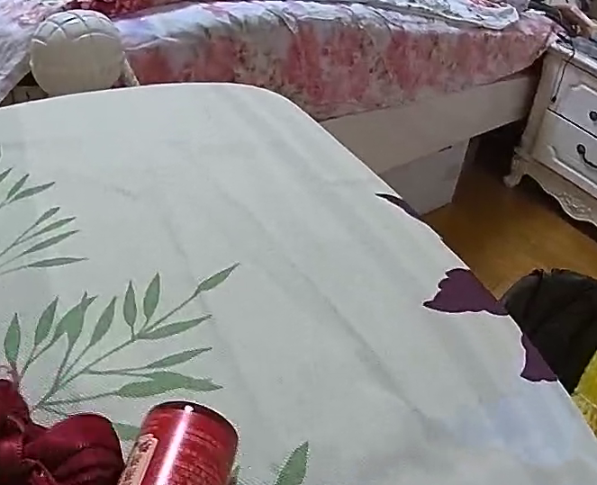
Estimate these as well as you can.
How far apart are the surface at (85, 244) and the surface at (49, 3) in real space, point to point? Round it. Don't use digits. forty-eight centimetres
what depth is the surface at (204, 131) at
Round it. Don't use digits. twenty-nine centimetres
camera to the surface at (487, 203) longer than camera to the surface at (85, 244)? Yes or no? yes
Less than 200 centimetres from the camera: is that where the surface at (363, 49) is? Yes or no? yes
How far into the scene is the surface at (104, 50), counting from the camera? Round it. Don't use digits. forty-nine centimetres
